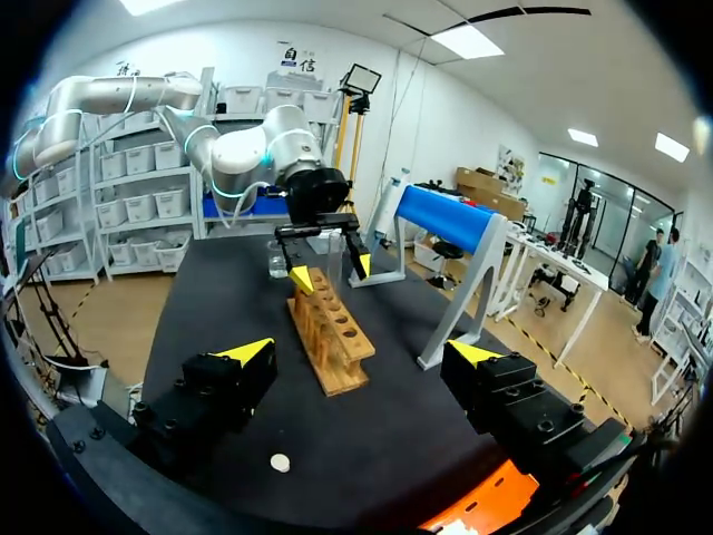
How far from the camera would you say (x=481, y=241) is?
312 millimetres

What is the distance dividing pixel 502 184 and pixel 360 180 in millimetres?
2660

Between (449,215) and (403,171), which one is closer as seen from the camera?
(449,215)

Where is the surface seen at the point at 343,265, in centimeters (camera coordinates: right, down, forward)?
(-5.2, 1.6, 69.1)

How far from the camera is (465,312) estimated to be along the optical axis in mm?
535

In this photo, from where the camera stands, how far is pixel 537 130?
342.3 cm

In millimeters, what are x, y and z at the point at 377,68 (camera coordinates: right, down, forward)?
(184, -2243, 2074)

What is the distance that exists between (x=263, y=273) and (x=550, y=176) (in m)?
6.284

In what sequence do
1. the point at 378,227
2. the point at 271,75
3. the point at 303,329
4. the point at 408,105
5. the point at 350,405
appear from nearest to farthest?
the point at 350,405, the point at 303,329, the point at 378,227, the point at 271,75, the point at 408,105

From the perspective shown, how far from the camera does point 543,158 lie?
4103 millimetres

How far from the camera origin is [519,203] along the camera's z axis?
2.941 metres

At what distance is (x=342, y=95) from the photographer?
5.205 ft

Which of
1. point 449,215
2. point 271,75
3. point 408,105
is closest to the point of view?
point 449,215

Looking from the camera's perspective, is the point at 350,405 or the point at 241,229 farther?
the point at 241,229

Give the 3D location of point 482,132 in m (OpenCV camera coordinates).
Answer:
(2.031, -2.142, 3.124)

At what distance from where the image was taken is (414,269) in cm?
251.8

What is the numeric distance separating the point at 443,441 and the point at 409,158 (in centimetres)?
307.0

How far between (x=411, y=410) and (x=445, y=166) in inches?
135.77

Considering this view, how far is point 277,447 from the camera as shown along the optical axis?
0.695 feet

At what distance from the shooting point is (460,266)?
276.4cm

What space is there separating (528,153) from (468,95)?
2.425 meters

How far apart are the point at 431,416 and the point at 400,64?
3275 mm

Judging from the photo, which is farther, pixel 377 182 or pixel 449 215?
pixel 377 182
